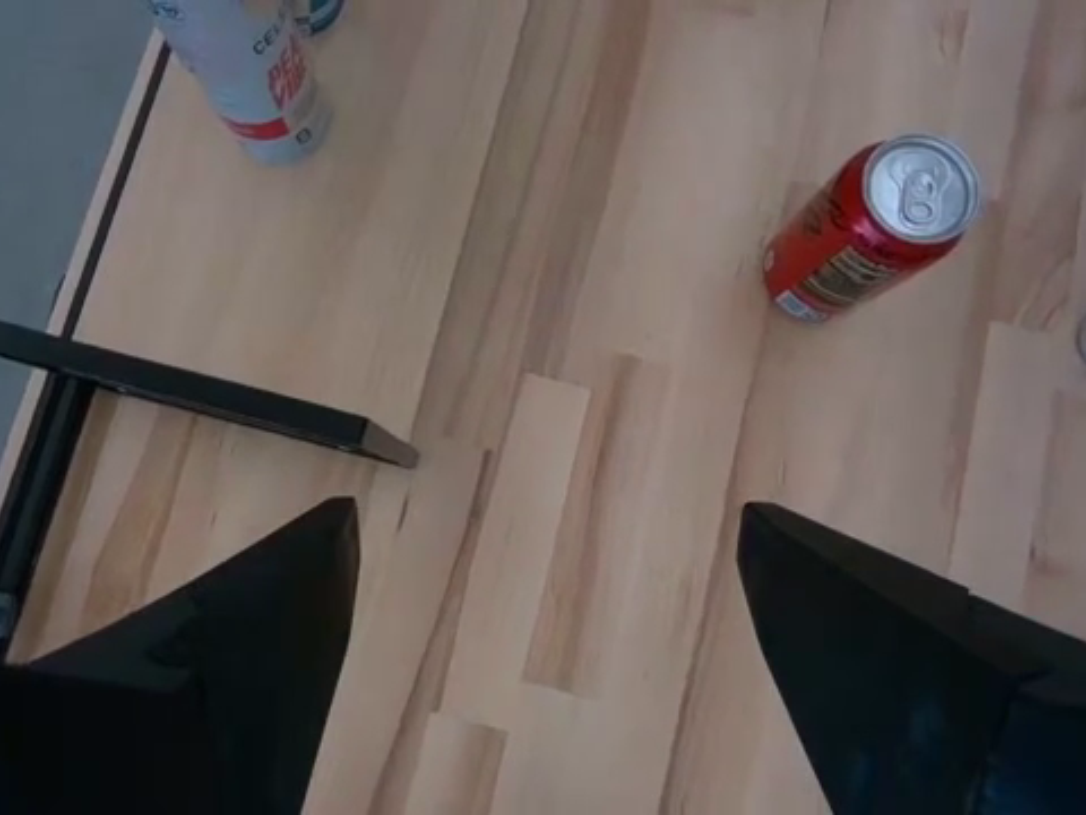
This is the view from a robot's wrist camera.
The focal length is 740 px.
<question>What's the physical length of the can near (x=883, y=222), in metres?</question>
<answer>0.122 m.</answer>
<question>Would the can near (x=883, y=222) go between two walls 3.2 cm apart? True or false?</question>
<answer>False.</answer>
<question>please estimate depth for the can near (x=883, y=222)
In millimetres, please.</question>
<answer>335 mm.</answer>
